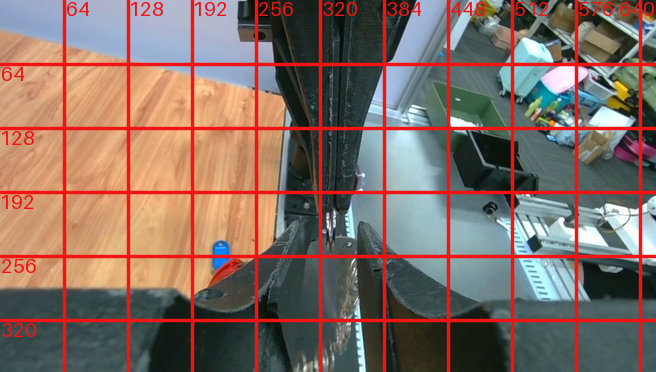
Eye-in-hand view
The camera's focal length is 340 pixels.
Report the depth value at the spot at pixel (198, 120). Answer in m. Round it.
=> 0.65 m
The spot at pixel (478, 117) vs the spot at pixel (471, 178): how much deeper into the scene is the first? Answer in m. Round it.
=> 0.24 m
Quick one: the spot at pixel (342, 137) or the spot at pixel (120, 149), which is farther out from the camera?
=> the spot at pixel (120, 149)
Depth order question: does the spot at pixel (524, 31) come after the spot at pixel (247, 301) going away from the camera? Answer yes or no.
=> yes
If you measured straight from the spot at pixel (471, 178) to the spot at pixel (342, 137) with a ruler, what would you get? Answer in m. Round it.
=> 0.68 m
